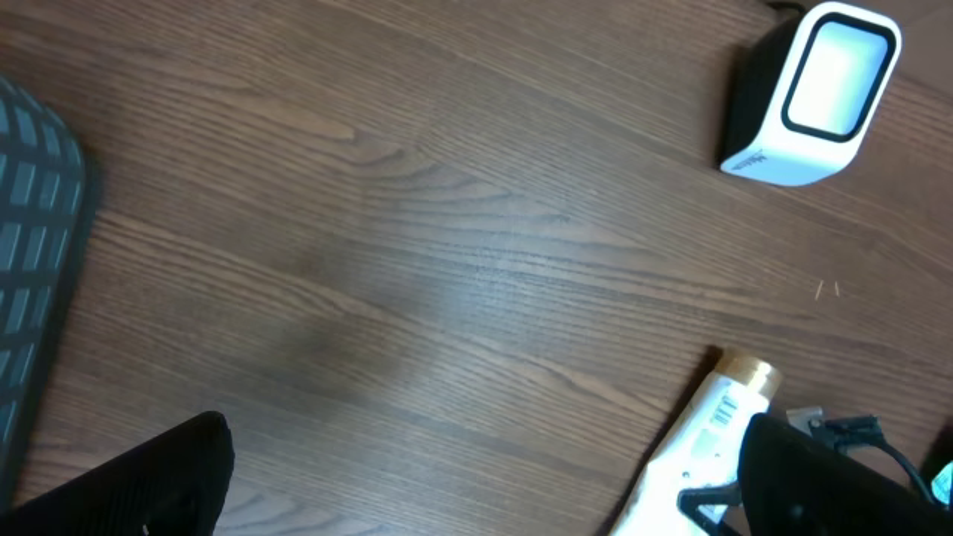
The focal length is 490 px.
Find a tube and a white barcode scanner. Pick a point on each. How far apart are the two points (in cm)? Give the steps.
Tube: at (693, 462), depth: about 39.1 cm
White barcode scanner: at (819, 67), depth: about 35.9 cm
Difference across the image: about 31.9 cm
Depth difference = 39.1 - 35.9 = 3.2 cm
Straight-line distance = sqrt(difference across the image^2 + depth difference^2) = sqrt(31.9^2 + 3.2^2) = 32.1 cm
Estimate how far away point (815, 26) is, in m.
0.349
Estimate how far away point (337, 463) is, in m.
0.371
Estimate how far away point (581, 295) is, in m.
0.406
